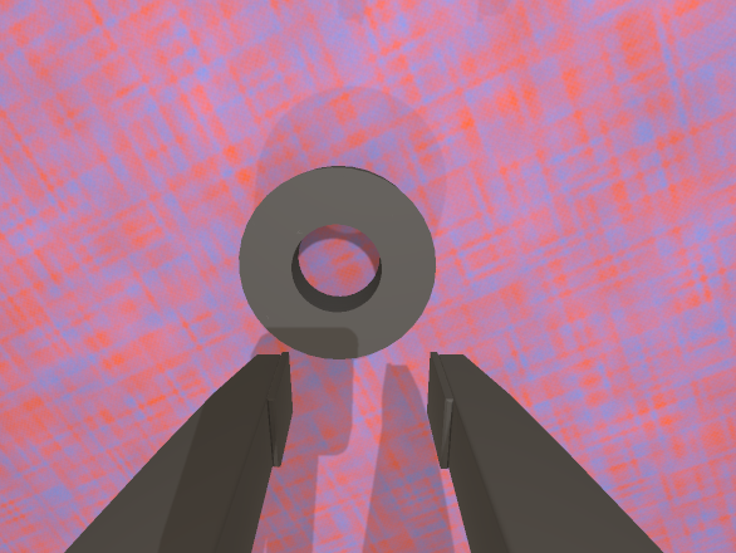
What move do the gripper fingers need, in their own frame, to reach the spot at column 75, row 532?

left: 139 mm / down: 131 mm / forward: 66 mm

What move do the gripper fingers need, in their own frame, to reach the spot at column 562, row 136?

right: 72 mm / up: 56 mm / forward: 76 mm

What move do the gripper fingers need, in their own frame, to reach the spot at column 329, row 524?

left: 12 mm / down: 120 mm / forward: 66 mm

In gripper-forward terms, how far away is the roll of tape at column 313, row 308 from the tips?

54 mm

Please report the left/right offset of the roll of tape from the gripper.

left: 16 mm

